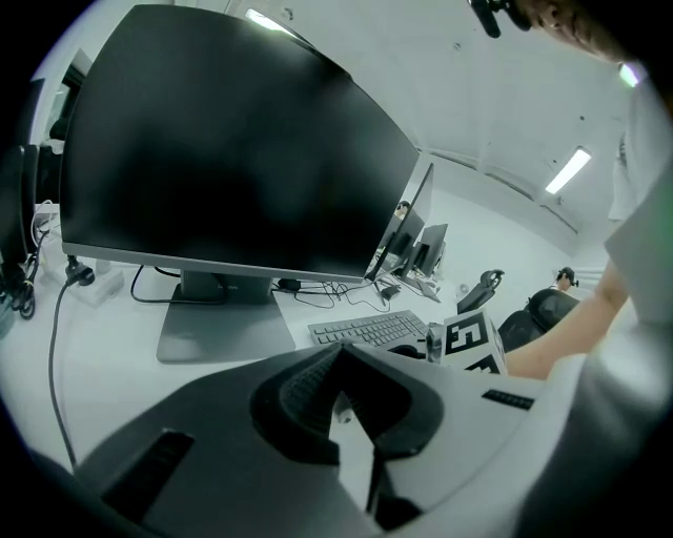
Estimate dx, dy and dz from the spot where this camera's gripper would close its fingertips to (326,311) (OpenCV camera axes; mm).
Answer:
(-41, 62, 301)

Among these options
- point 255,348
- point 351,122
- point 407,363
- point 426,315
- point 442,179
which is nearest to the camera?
point 407,363

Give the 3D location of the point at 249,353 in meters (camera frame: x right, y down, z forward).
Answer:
(-0.137, 0.132, 0.209)

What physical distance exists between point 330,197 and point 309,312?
0.893 feet

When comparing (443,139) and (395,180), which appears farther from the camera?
(443,139)

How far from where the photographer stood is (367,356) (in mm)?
84

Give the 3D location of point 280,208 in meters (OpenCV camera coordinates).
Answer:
(-0.078, -0.080, 0.197)

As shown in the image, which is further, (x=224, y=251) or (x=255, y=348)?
(x=255, y=348)

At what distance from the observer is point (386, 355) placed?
86 mm

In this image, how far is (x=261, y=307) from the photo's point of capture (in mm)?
309

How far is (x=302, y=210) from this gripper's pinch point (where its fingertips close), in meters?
0.182

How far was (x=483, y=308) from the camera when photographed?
0.499ft

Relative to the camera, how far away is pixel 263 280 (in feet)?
0.980

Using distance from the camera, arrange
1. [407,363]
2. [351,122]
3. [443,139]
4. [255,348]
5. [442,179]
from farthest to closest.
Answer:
[442,179], [443,139], [255,348], [351,122], [407,363]

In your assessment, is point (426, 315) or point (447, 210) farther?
point (447, 210)

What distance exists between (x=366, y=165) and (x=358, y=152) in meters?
0.026

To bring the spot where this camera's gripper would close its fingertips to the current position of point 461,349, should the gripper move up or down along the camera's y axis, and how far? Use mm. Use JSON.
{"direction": "down", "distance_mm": 33}

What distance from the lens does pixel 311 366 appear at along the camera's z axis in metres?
0.074

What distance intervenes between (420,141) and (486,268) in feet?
10.831

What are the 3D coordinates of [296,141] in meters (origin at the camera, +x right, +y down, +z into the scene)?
(-0.053, -0.157, 0.162)

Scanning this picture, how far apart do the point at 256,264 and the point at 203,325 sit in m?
0.143

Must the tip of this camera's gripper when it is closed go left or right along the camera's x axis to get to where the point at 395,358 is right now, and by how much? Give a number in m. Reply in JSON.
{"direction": "right", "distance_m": 0.025}

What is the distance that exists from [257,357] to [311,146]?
0.311m

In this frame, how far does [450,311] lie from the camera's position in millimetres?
853

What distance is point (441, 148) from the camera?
2842 millimetres

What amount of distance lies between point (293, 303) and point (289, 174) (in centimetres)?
29.7

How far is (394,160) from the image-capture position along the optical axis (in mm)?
252
